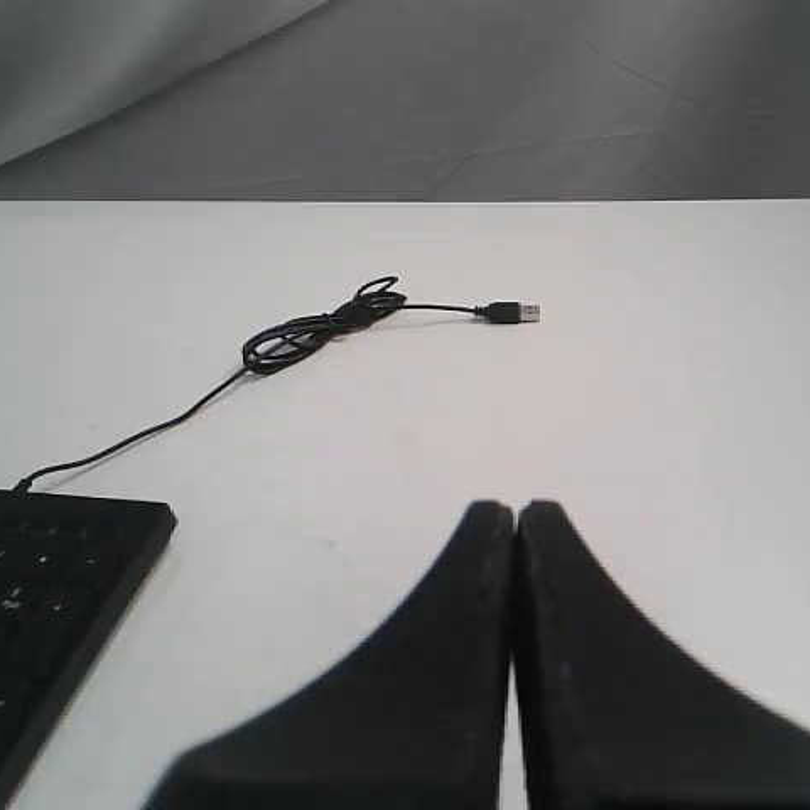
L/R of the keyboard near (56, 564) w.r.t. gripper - left
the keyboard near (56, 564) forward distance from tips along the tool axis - 0.182 m
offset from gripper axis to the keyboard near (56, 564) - 0.174 m to the left and 0.112 m down
